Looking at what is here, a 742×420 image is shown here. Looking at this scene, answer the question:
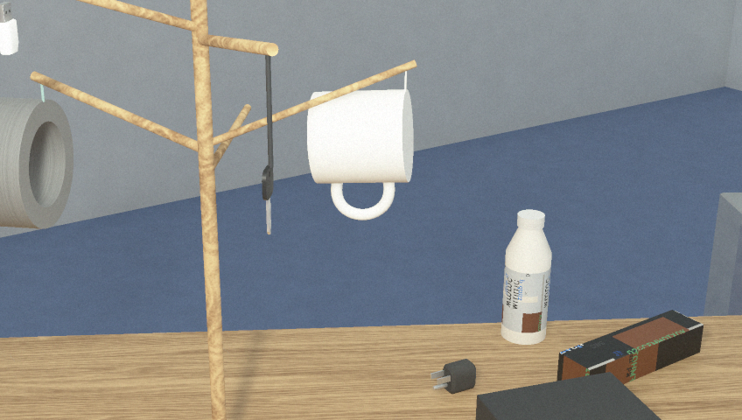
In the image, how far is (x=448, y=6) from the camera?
3768 mm

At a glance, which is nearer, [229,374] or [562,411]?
[562,411]

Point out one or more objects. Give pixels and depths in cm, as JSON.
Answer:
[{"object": "bottle", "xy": [527, 281], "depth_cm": 119.5}, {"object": "USB stick", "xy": [8, 30], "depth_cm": 71.7}]

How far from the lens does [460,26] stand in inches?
150.68

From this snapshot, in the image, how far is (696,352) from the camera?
1205mm

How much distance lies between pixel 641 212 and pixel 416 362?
2302mm

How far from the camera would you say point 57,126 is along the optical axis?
3.170 ft

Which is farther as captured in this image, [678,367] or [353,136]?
[678,367]

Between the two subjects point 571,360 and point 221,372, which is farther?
point 571,360

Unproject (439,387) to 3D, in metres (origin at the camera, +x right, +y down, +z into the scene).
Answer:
(0.071, 0.183, 1.115)

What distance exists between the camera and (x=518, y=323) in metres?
1.216

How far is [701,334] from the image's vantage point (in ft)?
3.935

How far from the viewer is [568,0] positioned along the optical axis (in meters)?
4.083

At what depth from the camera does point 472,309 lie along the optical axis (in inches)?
106.44

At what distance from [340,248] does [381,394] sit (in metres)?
1.936

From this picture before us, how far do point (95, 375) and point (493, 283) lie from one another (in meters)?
1.807

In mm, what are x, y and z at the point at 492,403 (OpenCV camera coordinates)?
(108, 173, 960)

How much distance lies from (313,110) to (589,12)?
11.377 ft
